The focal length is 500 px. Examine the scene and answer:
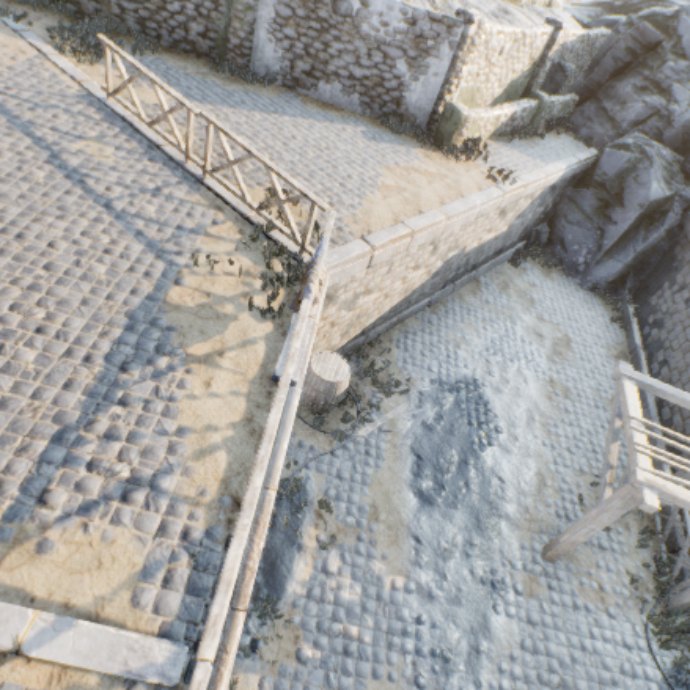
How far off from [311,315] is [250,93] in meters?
9.30

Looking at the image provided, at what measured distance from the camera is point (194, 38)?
15071 millimetres

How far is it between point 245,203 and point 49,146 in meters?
3.91

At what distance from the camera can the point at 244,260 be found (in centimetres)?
907

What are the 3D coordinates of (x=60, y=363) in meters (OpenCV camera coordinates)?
(-3.68, 0.27, 6.43)

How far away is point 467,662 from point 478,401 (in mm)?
6341

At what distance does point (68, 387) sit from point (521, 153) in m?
16.2

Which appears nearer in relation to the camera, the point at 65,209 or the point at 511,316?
the point at 65,209

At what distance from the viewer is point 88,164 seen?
9844 mm

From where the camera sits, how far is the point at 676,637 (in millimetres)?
9759

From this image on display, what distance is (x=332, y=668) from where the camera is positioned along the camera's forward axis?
7.66m

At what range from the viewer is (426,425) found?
39.3 ft

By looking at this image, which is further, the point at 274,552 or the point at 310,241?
the point at 310,241

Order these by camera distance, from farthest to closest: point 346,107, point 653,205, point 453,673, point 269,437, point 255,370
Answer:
point 653,205 > point 346,107 > point 453,673 > point 255,370 > point 269,437

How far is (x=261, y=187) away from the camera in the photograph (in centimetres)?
1103

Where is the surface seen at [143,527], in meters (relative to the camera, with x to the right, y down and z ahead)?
(-2.16, 1.97, 5.24)

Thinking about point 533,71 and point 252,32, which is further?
point 533,71

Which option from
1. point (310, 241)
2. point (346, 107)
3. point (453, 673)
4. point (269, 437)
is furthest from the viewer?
point (346, 107)

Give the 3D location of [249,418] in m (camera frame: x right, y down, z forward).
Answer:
(-1.29, 1.01, 6.63)

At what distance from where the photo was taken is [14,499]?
5084 mm

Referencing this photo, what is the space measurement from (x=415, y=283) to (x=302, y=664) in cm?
934

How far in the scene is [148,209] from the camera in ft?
30.6

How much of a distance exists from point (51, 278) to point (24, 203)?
200cm
